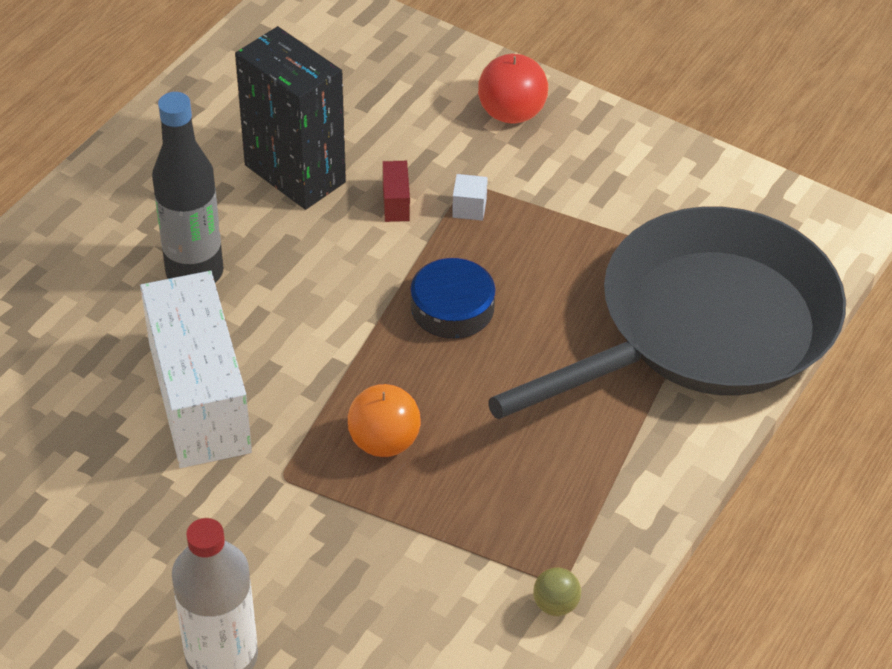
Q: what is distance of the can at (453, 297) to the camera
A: I'd say 1.93m.
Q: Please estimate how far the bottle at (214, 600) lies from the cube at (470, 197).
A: roughly 0.61m
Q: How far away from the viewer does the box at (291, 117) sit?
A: The camera is 1.96m from the box at (291, 117).
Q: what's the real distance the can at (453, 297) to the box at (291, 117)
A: About 0.25m, straight-line.
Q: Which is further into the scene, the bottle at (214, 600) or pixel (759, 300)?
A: The more distant is pixel (759, 300).
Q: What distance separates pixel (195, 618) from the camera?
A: Roughly 1.60m from the viewpoint.
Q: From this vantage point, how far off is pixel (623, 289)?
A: Roughly 1.96m from the viewpoint.
